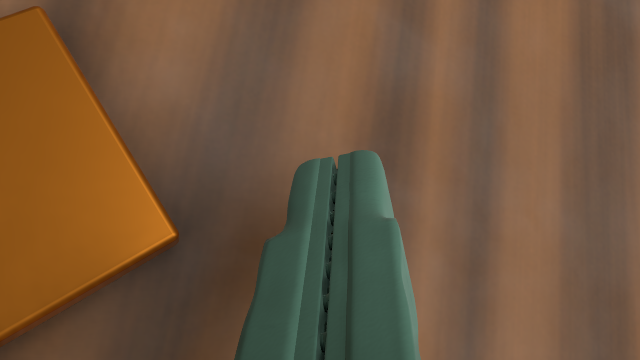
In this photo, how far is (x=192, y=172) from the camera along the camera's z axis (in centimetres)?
14.6

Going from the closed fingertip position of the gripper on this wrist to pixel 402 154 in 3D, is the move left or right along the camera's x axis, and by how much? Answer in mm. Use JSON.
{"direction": "right", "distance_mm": 21}

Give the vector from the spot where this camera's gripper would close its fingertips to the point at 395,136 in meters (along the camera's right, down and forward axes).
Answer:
(0.019, -0.008, 0.022)

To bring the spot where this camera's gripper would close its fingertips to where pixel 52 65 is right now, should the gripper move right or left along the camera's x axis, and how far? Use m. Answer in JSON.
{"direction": "left", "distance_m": 0.080}

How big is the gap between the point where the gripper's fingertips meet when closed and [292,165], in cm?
1.9

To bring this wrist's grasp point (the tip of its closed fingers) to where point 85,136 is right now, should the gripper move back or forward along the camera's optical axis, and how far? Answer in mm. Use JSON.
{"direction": "back", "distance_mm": 20}

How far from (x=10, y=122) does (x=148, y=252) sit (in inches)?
1.89

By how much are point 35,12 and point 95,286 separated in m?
0.076

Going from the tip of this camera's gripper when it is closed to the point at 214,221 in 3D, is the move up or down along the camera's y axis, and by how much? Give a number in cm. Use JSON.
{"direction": "down", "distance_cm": 2.0}

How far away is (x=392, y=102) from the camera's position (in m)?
0.171

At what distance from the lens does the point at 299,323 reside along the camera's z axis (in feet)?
0.253

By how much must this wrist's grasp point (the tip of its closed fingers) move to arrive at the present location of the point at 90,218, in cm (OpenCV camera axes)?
(-6.7, 1.7, -2.4)

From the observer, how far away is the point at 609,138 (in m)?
0.196

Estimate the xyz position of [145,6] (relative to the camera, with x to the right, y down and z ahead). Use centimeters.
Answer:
(-5.6, -5.6, 15.4)

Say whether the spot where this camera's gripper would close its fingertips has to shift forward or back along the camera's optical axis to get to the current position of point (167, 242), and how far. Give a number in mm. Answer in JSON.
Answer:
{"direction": "back", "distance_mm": 20}

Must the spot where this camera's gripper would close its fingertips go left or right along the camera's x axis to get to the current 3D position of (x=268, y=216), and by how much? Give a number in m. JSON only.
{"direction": "left", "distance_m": 0.024}

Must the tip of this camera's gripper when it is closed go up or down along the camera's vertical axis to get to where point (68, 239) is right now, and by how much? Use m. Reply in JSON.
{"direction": "down", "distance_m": 0.022}

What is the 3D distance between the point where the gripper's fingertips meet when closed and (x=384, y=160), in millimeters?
24

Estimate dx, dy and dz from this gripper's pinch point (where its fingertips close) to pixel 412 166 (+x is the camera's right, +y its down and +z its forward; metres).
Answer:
(0.024, 0.002, 0.021)

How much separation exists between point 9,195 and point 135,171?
30 mm
